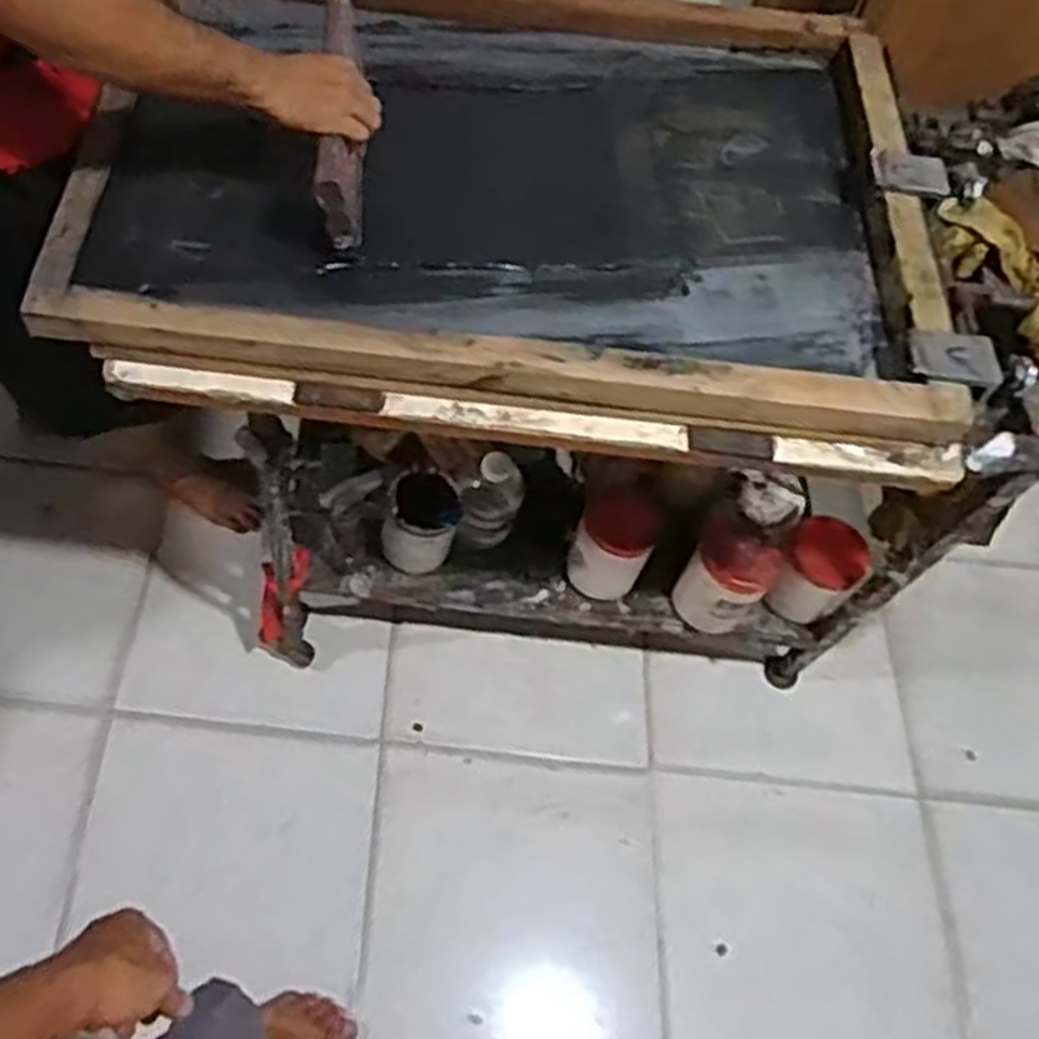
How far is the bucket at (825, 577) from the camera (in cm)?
136.0
